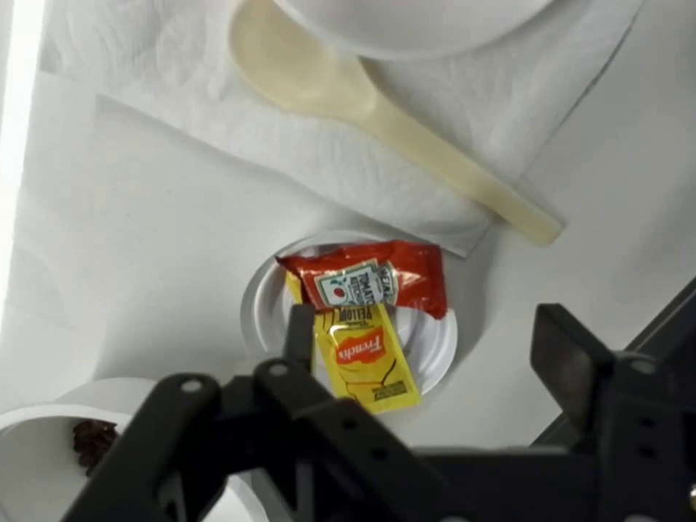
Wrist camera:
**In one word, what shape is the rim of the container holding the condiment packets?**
Round

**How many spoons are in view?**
Just one

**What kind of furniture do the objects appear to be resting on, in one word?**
Table

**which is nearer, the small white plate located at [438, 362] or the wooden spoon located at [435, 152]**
wooden spoon

